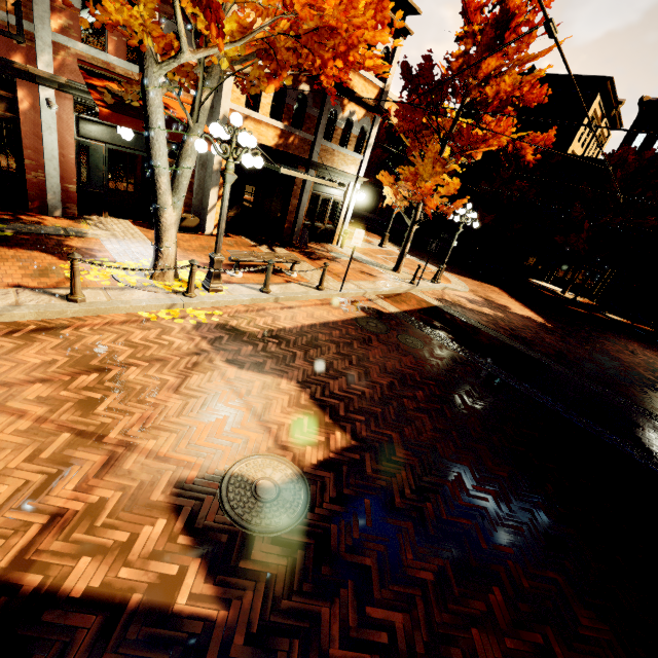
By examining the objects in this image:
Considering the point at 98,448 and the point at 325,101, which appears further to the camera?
the point at 325,101

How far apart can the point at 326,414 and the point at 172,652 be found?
10.5 feet

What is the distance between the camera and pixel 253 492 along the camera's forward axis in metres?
3.70

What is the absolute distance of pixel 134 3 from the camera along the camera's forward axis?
5.11 metres

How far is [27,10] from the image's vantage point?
24.1 feet

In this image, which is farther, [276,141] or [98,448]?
[276,141]

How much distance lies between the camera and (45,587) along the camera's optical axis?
2533mm

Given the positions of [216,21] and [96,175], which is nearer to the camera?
[216,21]

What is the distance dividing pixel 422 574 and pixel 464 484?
1.67 meters

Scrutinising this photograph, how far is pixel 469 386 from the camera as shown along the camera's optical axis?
7551 millimetres

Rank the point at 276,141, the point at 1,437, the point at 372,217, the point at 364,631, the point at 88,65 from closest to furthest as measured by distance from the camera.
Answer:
1. the point at 364,631
2. the point at 1,437
3. the point at 88,65
4. the point at 276,141
5. the point at 372,217

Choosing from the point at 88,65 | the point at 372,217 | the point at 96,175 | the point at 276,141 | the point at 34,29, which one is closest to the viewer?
the point at 34,29

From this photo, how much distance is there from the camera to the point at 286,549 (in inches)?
129

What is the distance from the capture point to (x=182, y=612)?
2.63 m

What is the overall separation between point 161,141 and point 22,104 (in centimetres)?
506

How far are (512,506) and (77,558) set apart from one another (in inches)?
201

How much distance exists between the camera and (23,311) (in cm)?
513

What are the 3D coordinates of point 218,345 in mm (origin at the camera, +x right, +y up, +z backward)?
(-2046, -314, -6090)

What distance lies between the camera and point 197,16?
512 cm

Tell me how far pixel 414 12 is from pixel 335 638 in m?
18.7

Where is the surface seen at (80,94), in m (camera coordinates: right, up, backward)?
(-6.40, 6.06, -8.48)

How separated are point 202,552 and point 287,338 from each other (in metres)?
4.45

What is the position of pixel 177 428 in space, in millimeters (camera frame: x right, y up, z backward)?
(-1934, -1265, -4195)
